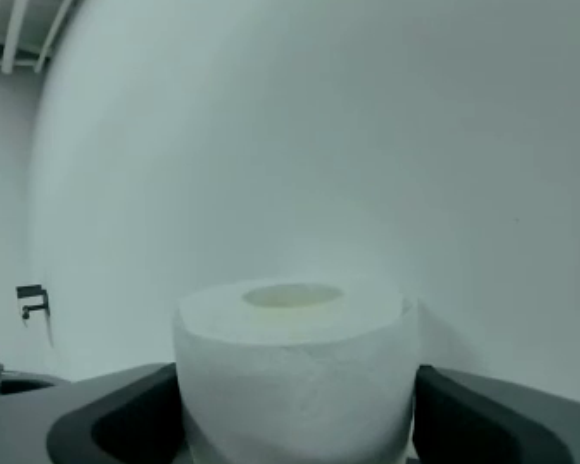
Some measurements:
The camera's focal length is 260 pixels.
Input: is the spot at pixel (251, 112) further away than 0.4 m from cam
(yes/no)
Output: No.
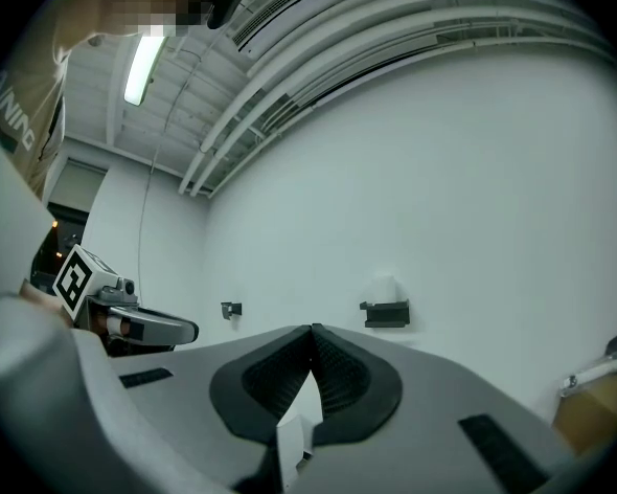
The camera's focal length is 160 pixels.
Input: is the spot at pixel (416, 177) further away than 1 m from cam
(yes/no)
Output: No.
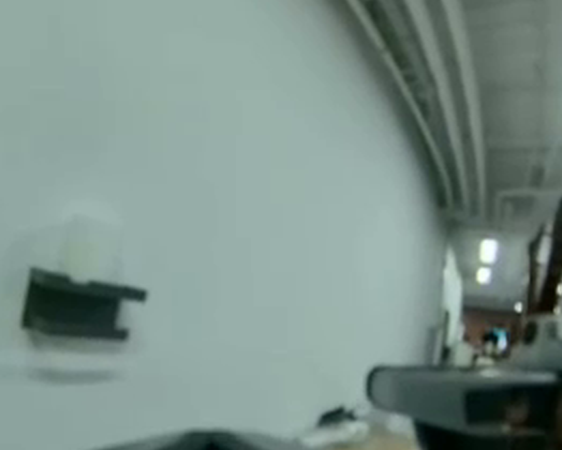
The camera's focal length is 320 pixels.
Input: is the spot at pixel (209, 142) further away than 1.2 m from cam
(yes/no)
Output: No.
